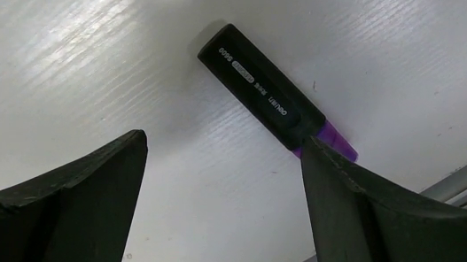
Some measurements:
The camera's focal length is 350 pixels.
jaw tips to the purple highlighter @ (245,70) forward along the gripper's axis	1.5 inches
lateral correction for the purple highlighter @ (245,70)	right
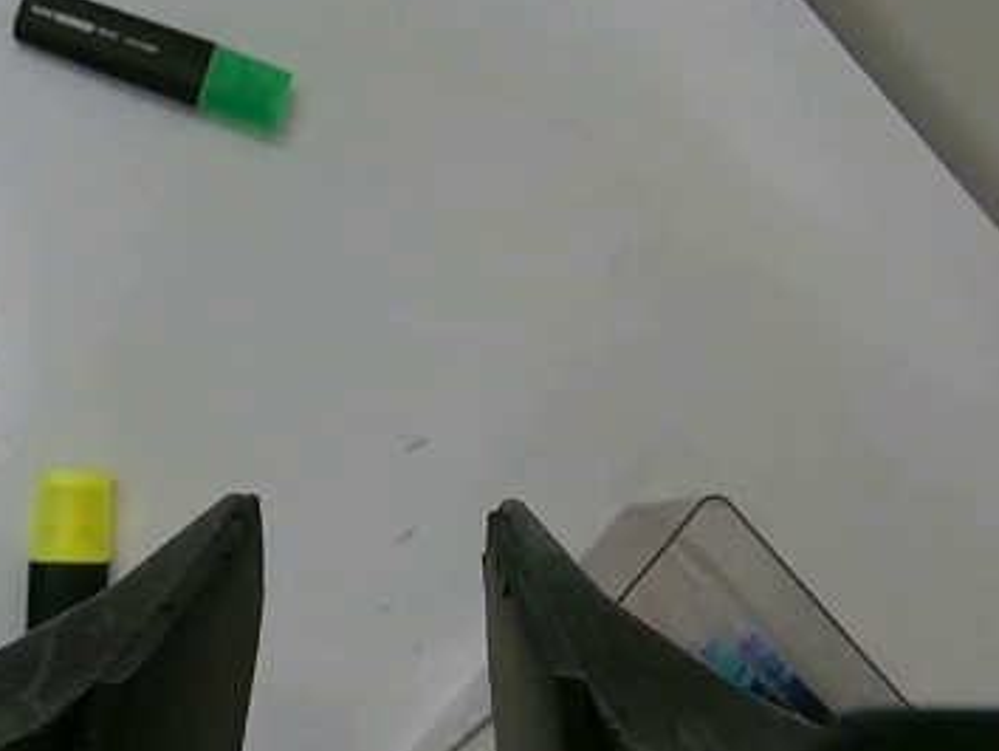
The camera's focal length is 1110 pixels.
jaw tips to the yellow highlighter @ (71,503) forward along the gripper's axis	5.3 inches
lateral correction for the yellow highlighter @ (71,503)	left
